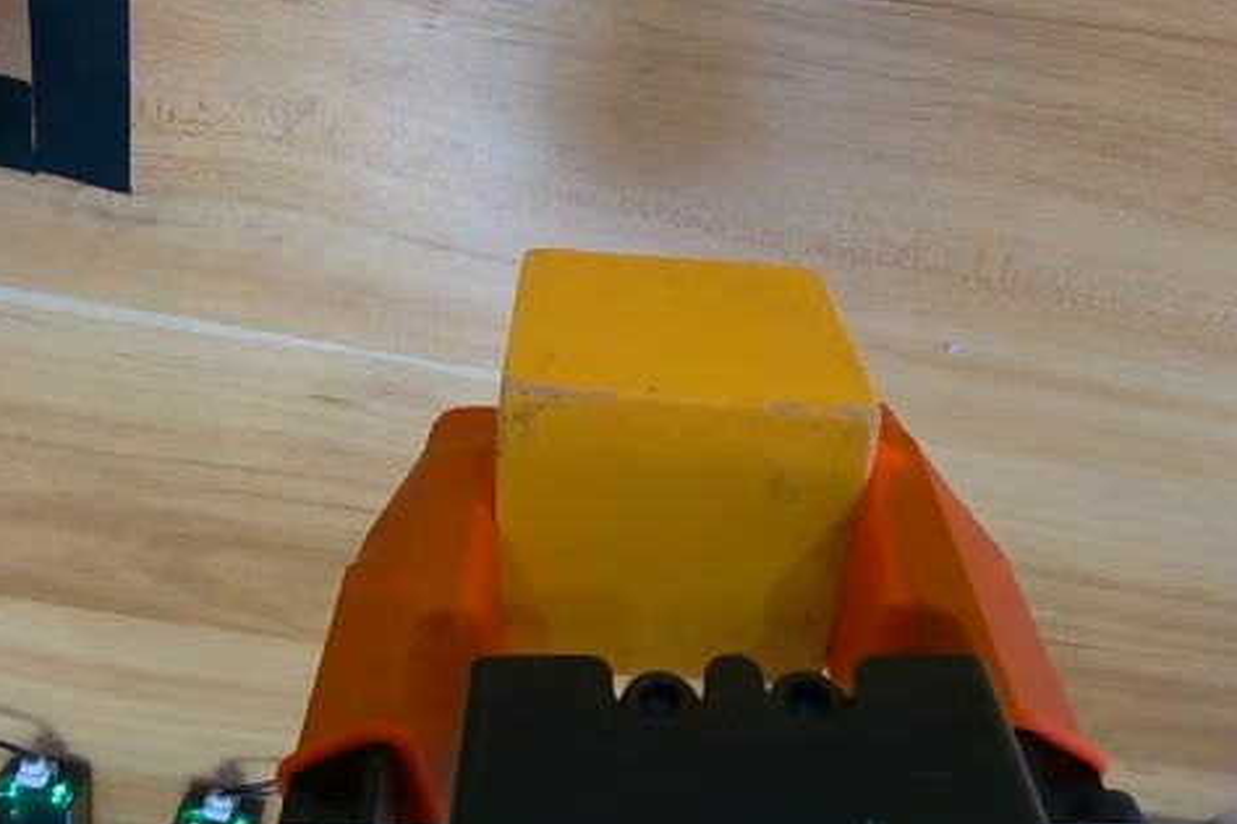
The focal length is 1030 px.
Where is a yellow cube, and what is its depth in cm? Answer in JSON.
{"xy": [689, 406], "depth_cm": 11.2}
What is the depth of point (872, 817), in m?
0.07
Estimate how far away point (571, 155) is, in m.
0.22
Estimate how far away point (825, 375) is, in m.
0.12
